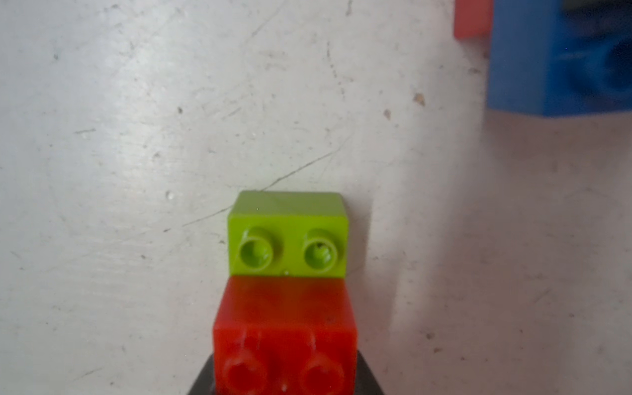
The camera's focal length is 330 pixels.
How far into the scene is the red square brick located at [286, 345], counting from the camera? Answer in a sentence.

The red square brick located at [286, 345] has a depth from the camera of 7.7 cm.

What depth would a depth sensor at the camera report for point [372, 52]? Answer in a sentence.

The distance between the lens and point [372, 52] is 9.5 cm.

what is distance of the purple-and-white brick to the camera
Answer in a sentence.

This image doesn't seem to have a purple-and-white brick in it.

